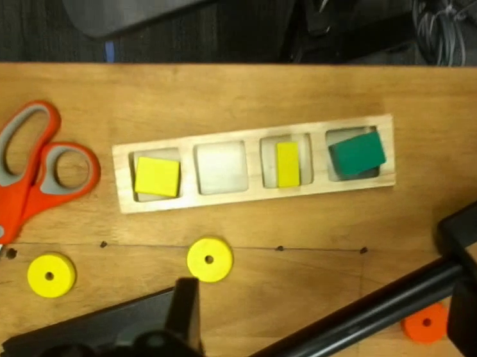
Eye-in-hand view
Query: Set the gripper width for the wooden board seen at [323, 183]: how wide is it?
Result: 5.4 cm
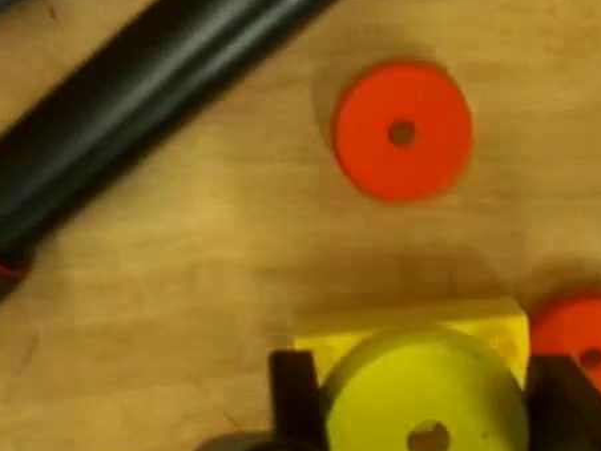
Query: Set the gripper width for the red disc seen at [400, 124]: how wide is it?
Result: 3.6 cm
